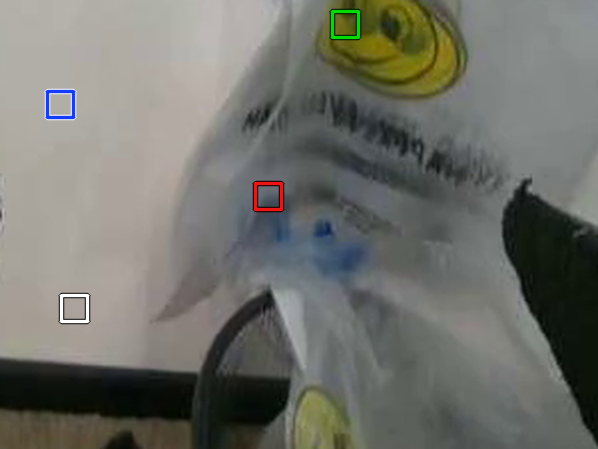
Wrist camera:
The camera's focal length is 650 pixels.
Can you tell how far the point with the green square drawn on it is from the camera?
47.4 cm
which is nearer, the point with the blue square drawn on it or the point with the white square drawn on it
the point with the blue square drawn on it
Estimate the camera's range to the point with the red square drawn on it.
51.2 cm
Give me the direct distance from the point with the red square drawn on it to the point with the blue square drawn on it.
16.8 cm
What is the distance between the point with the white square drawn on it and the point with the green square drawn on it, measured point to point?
30.2 cm
